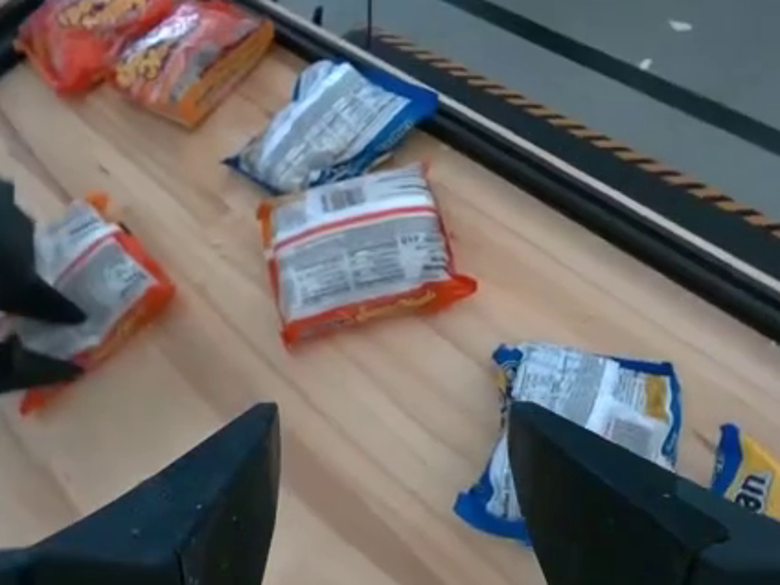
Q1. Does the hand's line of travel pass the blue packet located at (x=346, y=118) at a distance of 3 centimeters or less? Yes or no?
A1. No.

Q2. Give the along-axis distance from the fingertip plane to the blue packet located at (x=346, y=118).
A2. It's 0.384 meters.

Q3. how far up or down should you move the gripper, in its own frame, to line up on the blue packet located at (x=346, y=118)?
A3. It's 0.042 meters up.

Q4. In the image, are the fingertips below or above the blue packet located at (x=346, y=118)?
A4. The fingertips appear below the blue packet located at (x=346, y=118) in the image.

